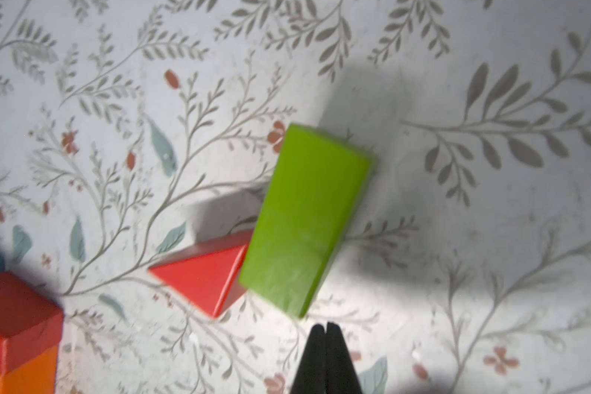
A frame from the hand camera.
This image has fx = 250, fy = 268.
quick one: wrist camera frame, up or down for the fingers to point at the red block at x=201, y=271
A) up B) down
A)

quick one: wrist camera frame, up or down for the fingers to point at the green block at x=323, y=170
A) down B) up
B)

What's the approach-axis offset to the green block at x=323, y=170 from the fingertips (inches)?
0.5 in.

how far left-right is the red block at x=201, y=271 relative to the hand
A) right by 2.1 in B) left by 2.1 in
B)

Where does the green block at x=323, y=170 sit laterally compared with the fingertips (inches)?
Left by 0.1 in.

How far is the red block at x=201, y=271 in front of your fingers, counting only the gripper's forward direction (inches)?
0.7 in.

